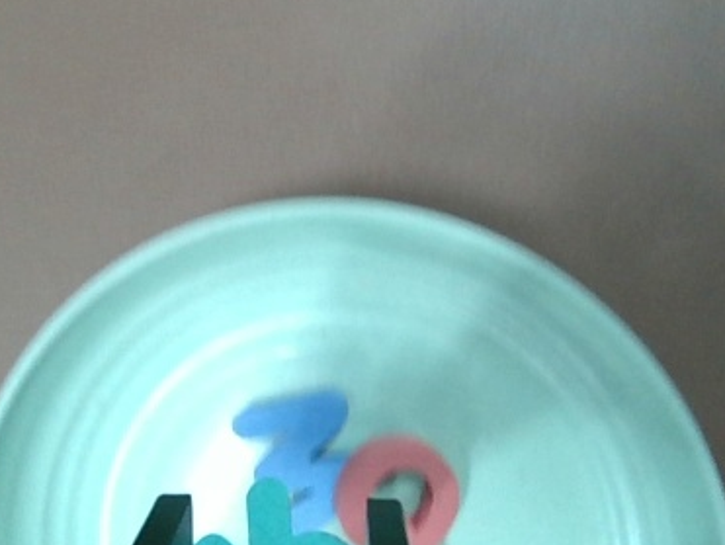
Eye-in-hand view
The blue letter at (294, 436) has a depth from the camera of 8.1 inches.
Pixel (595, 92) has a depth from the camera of 8.3 inches.
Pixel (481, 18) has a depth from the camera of 8.4 inches.
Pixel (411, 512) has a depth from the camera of 8.1 inches.
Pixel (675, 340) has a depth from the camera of 8.2 inches.
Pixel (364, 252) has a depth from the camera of 7.8 inches.
